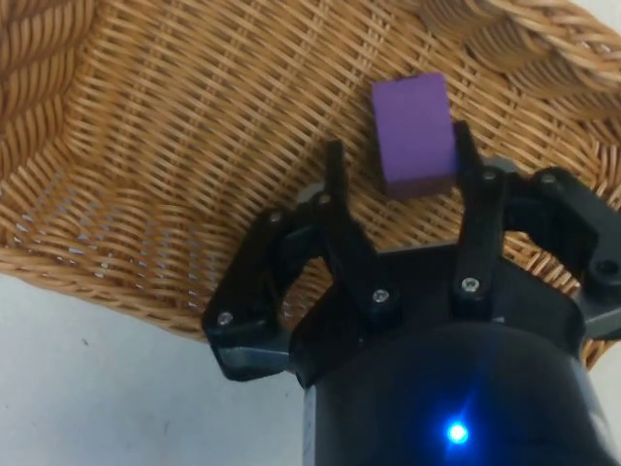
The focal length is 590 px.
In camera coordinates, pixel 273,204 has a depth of 290 mm.
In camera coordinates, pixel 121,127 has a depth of 263 mm.
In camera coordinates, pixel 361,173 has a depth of 284 mm.
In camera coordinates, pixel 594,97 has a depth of 254 mm.
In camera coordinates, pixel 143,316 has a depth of 254 mm.
